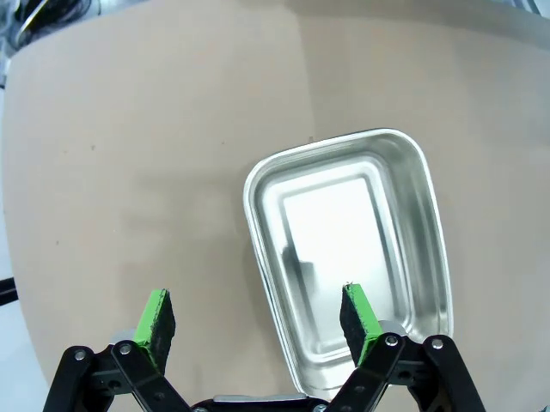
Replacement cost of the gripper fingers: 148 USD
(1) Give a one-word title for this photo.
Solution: Container
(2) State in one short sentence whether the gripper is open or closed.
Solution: The gripper is open.
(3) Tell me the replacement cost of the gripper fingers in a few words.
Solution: 148 USD
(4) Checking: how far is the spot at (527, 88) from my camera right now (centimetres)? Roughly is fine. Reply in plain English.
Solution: It's roughly 25 centimeters from the lens.
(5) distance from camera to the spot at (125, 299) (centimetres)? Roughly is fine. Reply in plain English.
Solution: Approximately 25 centimeters.
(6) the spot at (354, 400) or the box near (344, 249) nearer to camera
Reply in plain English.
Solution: The spot at (354, 400) is the nearer one.
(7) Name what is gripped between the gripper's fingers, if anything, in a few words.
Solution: Nothing is gripped
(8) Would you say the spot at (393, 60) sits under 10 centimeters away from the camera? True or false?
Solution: false
